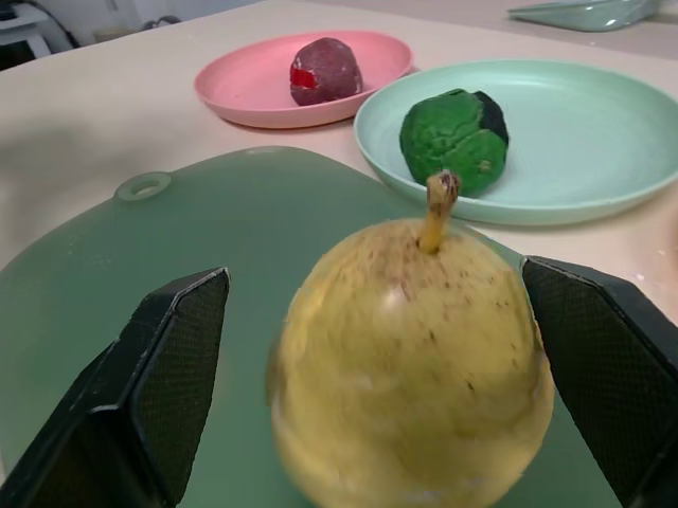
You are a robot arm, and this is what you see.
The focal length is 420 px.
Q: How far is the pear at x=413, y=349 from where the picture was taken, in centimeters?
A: 7.5 centimeters
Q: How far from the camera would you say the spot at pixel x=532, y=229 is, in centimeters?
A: 20.9 centimeters
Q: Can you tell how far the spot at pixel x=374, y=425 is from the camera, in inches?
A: 3.0 inches
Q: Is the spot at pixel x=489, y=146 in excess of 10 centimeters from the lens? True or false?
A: True
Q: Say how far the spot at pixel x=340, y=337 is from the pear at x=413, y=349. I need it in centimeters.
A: 1.4 centimeters
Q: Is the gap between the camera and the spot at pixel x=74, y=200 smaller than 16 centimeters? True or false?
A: False
